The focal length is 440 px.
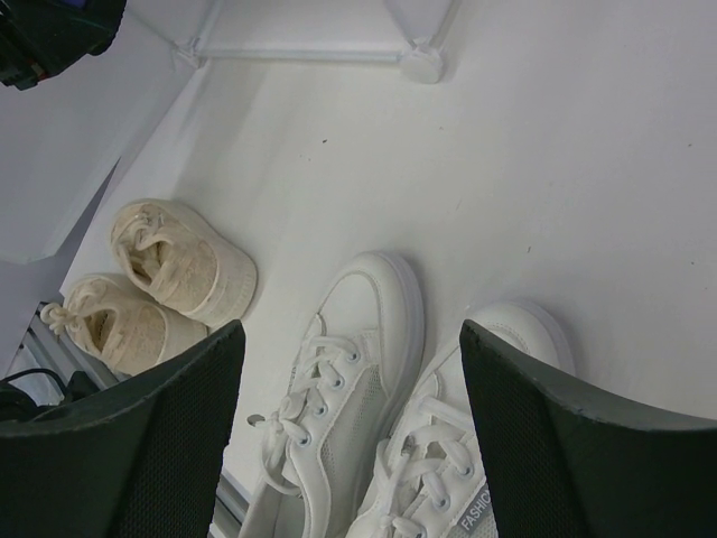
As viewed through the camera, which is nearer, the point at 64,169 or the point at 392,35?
the point at 392,35

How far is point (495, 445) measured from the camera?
0.112 metres

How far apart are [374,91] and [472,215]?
6.80 inches

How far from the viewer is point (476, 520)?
0.715ft

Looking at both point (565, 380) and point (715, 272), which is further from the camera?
point (715, 272)

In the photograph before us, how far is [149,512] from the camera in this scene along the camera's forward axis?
0.267ft

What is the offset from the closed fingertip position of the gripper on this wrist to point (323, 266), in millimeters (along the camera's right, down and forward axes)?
(-28, -24, 242)

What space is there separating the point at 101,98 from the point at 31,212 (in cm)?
19.1

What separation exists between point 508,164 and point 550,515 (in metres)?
0.278

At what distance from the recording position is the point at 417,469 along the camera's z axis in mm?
229

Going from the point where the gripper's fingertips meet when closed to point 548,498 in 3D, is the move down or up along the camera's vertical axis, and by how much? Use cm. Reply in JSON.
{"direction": "down", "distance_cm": 2.2}

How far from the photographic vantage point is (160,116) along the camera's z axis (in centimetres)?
64.0

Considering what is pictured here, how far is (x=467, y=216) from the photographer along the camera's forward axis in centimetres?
32.6

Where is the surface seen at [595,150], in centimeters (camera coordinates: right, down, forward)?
(15.8, -7.9, 28.7)

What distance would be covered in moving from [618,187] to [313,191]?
0.846 ft

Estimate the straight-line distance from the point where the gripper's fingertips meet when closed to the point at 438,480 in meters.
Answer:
0.122

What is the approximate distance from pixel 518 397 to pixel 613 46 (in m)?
0.307

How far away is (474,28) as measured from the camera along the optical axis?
0.369 m

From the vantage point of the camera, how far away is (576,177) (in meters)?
0.289

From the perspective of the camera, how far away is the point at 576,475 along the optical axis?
0.233ft

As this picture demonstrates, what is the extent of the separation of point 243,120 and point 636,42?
401mm

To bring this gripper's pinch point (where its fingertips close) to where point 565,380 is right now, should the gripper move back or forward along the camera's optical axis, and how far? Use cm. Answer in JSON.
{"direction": "back", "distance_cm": 5.6}

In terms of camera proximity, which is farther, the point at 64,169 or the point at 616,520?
the point at 64,169

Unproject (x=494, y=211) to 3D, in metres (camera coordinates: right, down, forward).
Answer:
(0.099, -0.042, 0.315)

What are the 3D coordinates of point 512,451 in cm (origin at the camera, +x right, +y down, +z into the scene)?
(3.6, 4.2, 10.0)

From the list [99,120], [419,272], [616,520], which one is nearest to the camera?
[616,520]

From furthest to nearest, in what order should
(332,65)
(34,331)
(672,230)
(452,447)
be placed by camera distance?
(34,331)
(332,65)
(672,230)
(452,447)
